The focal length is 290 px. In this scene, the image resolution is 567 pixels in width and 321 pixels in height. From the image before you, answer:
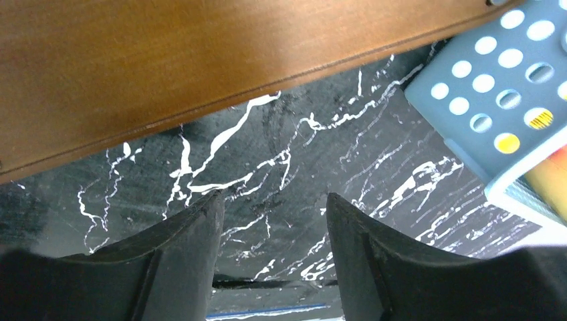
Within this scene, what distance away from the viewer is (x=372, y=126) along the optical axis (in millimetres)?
202

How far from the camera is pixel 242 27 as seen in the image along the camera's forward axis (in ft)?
0.335

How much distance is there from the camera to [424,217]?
348mm

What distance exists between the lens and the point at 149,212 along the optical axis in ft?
0.637

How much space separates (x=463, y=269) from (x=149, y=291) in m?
0.062

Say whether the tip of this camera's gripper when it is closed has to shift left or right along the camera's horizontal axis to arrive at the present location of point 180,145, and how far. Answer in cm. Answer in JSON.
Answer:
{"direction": "left", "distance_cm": 5.3}

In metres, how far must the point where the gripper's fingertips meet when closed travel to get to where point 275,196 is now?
0.076

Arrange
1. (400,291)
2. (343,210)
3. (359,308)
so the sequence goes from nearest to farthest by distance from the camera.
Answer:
(400,291) < (359,308) < (343,210)

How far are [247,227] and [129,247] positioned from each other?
0.561ft

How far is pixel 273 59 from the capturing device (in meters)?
0.114

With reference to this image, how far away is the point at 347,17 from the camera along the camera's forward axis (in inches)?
4.38

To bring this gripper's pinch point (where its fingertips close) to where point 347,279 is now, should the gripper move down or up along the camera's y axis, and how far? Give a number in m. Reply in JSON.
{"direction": "down", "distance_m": 0.025}

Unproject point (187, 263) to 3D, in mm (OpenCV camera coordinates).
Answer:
(-29, 32, 91)

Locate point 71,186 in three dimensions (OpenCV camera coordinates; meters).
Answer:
(-0.115, 0.013, 0.160)

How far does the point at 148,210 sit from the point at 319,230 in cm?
16.4

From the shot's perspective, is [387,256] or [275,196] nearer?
[387,256]

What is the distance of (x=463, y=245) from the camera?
0.495m

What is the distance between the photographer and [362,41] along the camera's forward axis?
12.2cm

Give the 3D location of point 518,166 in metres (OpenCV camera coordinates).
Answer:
(0.100, 0.001, 0.118)

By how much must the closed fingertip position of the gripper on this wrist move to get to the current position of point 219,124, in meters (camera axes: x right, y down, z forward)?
(-0.030, -0.040, 0.012)

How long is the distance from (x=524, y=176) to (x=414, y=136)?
0.531ft

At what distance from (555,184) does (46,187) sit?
393 mm

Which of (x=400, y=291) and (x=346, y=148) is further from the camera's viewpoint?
(x=346, y=148)

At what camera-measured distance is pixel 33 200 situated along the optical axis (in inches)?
6.24

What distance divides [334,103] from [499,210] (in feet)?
1.317

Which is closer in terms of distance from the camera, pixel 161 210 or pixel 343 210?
pixel 343 210

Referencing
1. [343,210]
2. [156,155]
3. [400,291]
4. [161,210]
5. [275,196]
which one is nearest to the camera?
[400,291]
